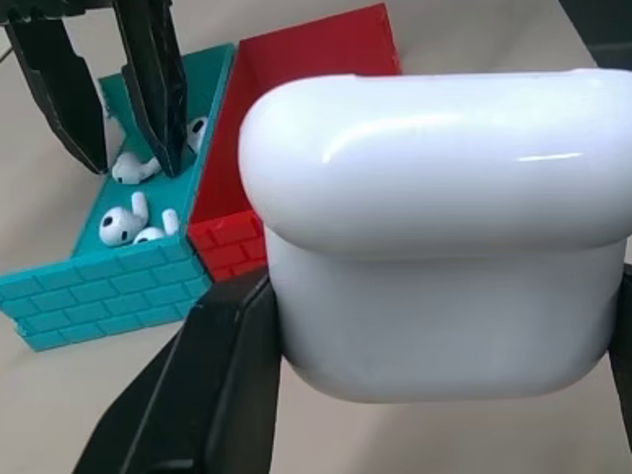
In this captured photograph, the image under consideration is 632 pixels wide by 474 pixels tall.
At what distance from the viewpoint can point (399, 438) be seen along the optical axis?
0.151m

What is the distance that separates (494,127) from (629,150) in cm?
1.5

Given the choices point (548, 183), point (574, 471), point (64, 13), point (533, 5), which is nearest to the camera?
point (548, 183)

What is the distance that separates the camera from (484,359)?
8.8 cm

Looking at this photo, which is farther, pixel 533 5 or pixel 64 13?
pixel 533 5

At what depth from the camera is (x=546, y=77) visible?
7.2 cm

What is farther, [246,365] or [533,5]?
[533,5]

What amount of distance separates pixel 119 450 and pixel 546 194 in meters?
0.052

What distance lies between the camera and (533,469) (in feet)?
0.437

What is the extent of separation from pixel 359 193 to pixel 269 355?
0.031 metres

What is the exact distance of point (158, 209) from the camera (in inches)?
10.57

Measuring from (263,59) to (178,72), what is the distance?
5.2 cm

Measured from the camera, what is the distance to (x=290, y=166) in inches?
2.81

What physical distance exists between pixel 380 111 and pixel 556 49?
0.792 ft

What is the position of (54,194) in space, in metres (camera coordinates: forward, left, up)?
(0.308, 0.120, 0.020)

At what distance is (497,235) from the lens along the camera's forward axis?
0.234ft

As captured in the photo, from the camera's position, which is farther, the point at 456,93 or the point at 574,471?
the point at 574,471

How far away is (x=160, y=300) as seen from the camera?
0.715ft

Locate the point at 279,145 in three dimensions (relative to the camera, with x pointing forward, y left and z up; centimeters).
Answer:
(7.2, 0.4, 1.0)

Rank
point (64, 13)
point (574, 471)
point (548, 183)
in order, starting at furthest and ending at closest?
point (64, 13), point (574, 471), point (548, 183)

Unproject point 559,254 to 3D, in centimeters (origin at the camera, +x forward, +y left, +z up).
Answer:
(7.9, -3.1, -0.2)

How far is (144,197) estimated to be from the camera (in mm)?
270
